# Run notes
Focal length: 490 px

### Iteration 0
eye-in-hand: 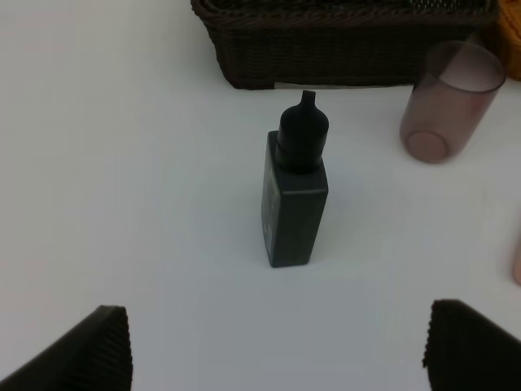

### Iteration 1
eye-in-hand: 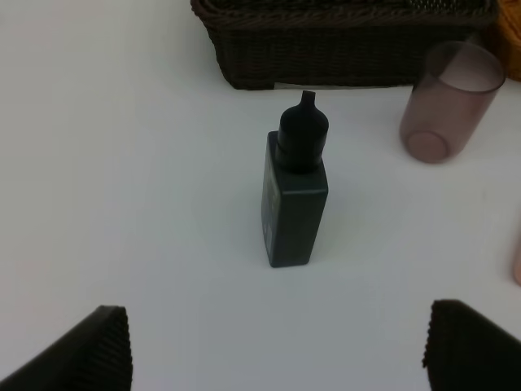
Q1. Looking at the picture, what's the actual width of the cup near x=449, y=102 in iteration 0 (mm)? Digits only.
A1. 64

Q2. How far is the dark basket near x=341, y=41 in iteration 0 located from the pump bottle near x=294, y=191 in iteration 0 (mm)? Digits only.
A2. 223

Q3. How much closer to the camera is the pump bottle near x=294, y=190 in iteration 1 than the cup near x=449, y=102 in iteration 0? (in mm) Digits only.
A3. 96

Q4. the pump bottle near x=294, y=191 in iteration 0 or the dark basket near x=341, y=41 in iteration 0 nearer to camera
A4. pump bottle

